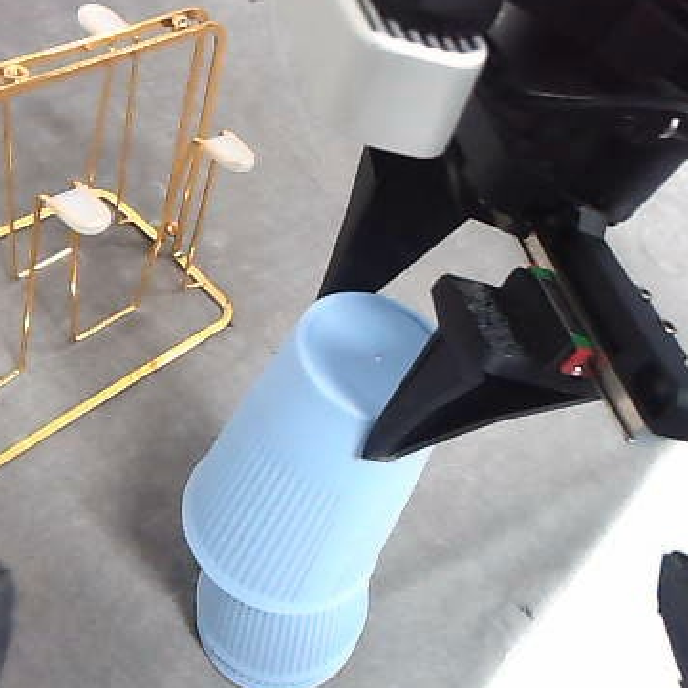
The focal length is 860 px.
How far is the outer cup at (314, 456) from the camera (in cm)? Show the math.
Physical span ~ 13.2 cm
Edges: (244, 603), (389, 300)
Span in pixels = sqrt((389 - 244)**2 + (603 - 300)**2) = 336 px
Distance from the camera = focal length * physical span / span in pixels = 860 * 13.2 / 336 = 33.8 cm
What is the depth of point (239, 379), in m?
0.526
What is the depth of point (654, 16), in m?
0.213
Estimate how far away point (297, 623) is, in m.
0.371
